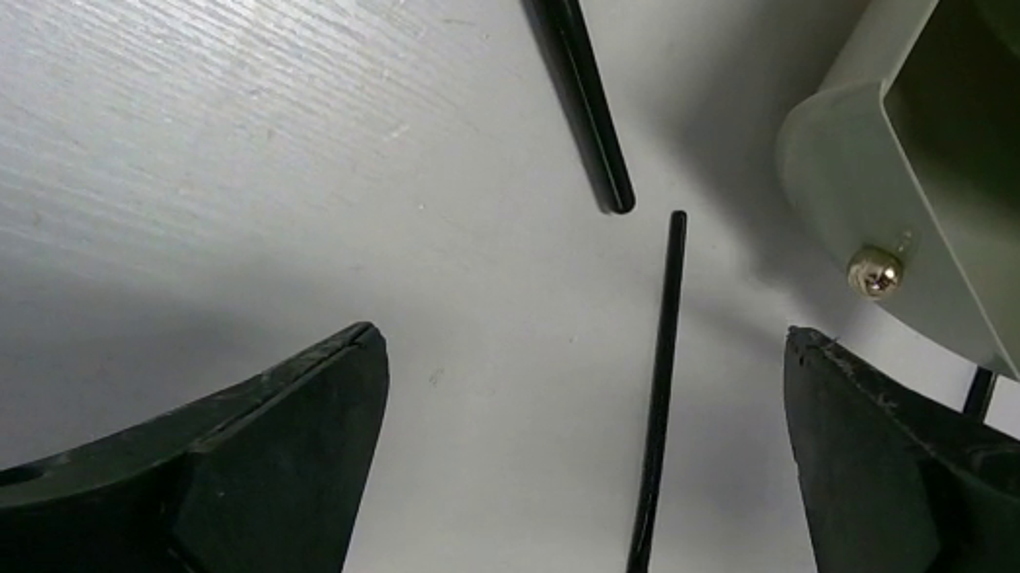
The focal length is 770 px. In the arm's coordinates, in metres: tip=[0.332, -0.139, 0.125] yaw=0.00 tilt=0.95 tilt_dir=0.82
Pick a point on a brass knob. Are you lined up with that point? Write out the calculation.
Brass knob: at (878, 269)
Going straight down, the gripper lands at: (341, 247)
Gap right in the picture: about 0.198 m
Gap up in the picture: about -0.030 m
Picture right, in the arm's axes = (cos(yaw), sin(yaw)) = (cos(0.00), sin(0.00)) = (1.000, 0.000)
Picture up, in the arm's axes = (-sin(yaw), cos(yaw)) = (0.000, 1.000)
Move = gap right * picture right + gap up * picture up = 0.198 * (1.000, 0.000) + (-0.030) * (0.000, 1.000) = (0.198, -0.030) m
New position = tip + move = (0.332, -0.139) + (0.198, -0.030) = (0.530, -0.169) m
Length of the move = sqrt(0.198^2 + (-0.030)^2) = 0.200 m
Lined up (within 0.02 m)? 0.200 >= 0.02, so no
